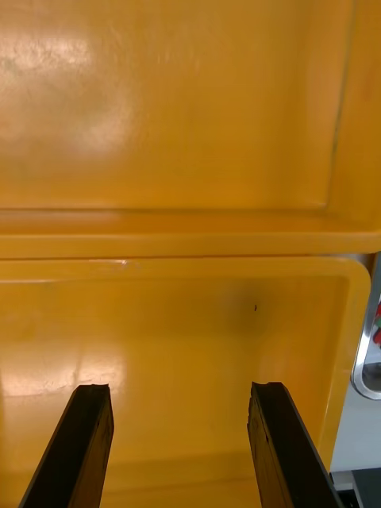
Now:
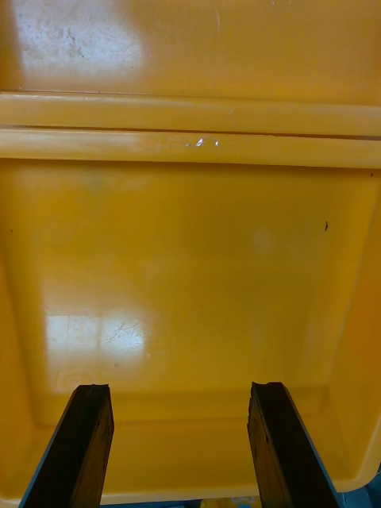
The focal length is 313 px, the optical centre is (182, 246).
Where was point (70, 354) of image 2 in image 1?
[23, 433]
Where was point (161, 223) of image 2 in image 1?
[104, 312]
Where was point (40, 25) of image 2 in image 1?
out of view
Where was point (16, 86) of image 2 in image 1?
out of view
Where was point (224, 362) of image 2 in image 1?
[172, 431]
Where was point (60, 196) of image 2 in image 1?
[11, 293]
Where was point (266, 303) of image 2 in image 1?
[206, 376]
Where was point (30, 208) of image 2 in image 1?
out of view
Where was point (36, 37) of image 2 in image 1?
out of view
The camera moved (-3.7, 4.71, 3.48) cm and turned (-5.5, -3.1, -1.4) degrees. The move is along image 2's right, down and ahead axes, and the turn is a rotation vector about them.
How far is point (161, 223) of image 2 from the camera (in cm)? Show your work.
Match in image 1: (104, 312)
Lens distortion: small
Without the rotation = (104, 312) rotated by (5.5, 3.1, 1.4) degrees = (122, 279)
Parallax in y = 279 - 223 = 56 px
Pixels from centre = 279 - 246 = 33 px
Depth = (focal length · move down - pixels from centre · move ahead) / parallax = (313 · 4.71 - 33 · 3.48) / 56 = (1474.23 - 114.84) / 56 = 1359.39 / 56 = 24.3 cm
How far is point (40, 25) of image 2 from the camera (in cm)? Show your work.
Match in image 1: out of view, so can't triangulate
Depth ≈ 19.2 cm
